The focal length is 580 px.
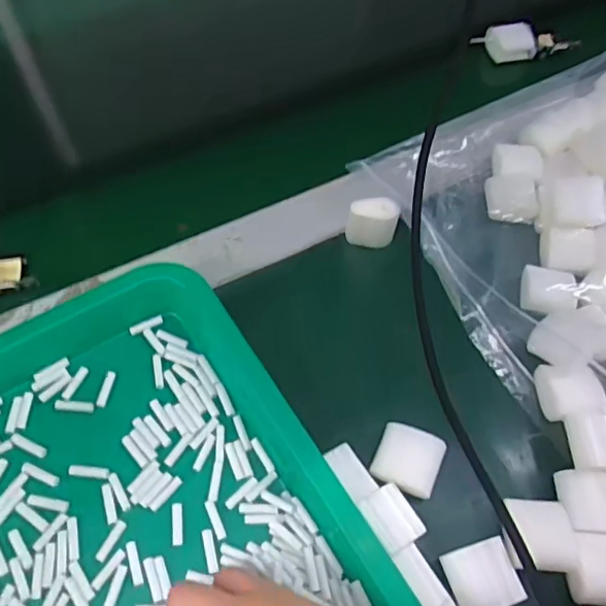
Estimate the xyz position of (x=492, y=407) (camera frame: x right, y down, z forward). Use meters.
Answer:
(0.124, 0.068, 0.377)

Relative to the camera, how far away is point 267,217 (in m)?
0.445

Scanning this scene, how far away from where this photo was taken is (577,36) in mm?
569

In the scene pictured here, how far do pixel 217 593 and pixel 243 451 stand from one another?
0.086m

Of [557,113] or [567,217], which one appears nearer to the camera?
[567,217]

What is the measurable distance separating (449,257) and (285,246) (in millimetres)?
120

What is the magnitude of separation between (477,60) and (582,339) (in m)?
0.359

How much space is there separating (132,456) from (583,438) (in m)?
0.266

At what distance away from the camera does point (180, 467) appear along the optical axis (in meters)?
0.342

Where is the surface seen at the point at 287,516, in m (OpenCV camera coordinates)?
(-0.009, 0.122, 0.327)

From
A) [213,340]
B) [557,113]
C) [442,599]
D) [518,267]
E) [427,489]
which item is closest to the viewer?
[442,599]

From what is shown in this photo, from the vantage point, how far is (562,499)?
1.096 ft

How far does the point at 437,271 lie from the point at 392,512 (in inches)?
6.52

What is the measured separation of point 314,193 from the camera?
45.0 centimetres

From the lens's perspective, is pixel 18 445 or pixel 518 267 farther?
pixel 518 267

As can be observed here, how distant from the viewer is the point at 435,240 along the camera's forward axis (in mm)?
411

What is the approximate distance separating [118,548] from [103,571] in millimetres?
13

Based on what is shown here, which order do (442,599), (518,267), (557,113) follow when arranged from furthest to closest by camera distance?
(557,113) → (518,267) → (442,599)

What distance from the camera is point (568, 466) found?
33.8 cm

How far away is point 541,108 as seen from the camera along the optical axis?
1.571ft

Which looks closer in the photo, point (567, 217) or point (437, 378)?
point (437, 378)

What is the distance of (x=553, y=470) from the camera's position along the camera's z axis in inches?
13.50

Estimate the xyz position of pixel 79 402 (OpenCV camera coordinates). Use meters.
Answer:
(-0.139, 0.062, 0.360)
